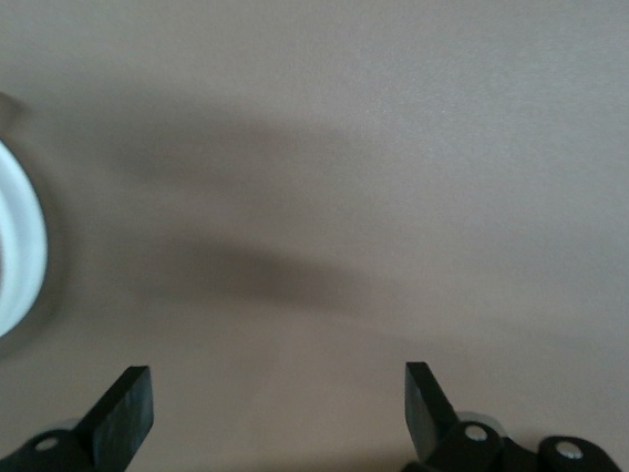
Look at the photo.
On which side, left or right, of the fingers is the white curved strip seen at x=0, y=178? Left
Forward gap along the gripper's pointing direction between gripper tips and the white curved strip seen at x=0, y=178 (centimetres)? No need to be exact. 6 cm
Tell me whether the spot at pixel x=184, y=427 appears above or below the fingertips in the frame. Below
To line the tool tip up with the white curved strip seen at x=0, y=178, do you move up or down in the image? Up
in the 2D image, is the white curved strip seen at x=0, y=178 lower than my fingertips No
